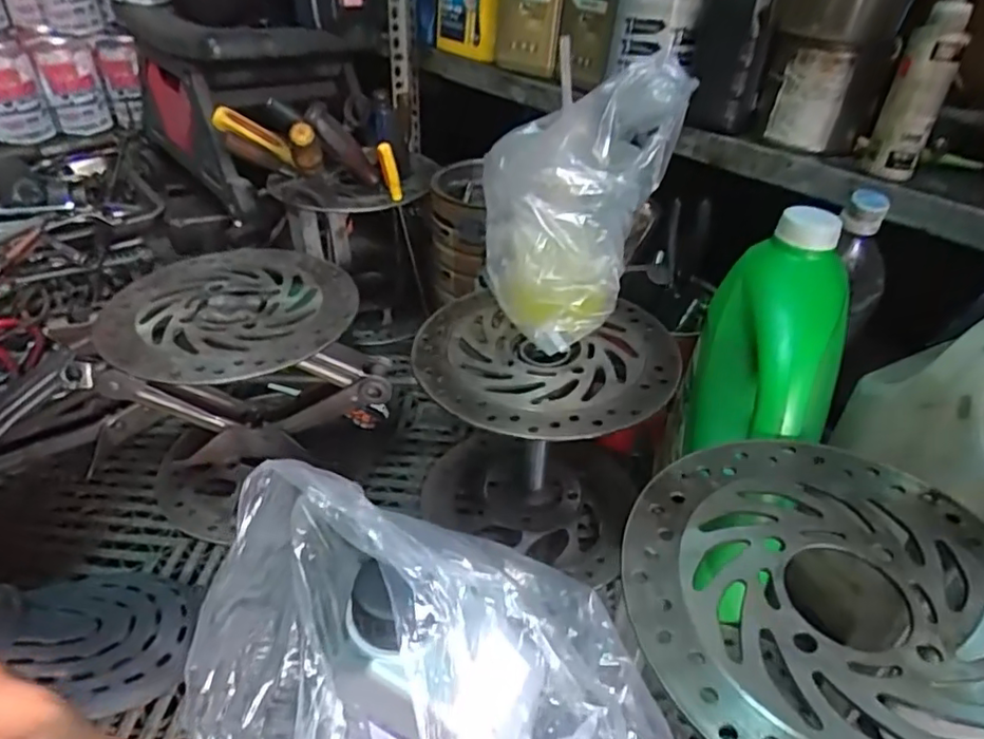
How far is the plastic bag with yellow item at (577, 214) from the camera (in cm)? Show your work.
Edge pixels: (671, 33), (551, 355)
True span ~ 26.9 cm
Apparent span = sqrt((671 - 551)**2 + (355 - 33)**2) = 344 px
Focal length ~ 640 px
Depth = focal length * true span / apparent span = 640 * 26.9 / 344 = 50.0 cm
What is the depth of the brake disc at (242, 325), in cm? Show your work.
Edge pixels: (91, 339), (358, 294)
True span ~ 23.9 cm
Apparent span = sqrt((358 - 91)**2 + (339 - 294)**2) = 271 px
Depth = focal length * true span / apparent span = 640 * 23.9 / 271 = 56.4 cm
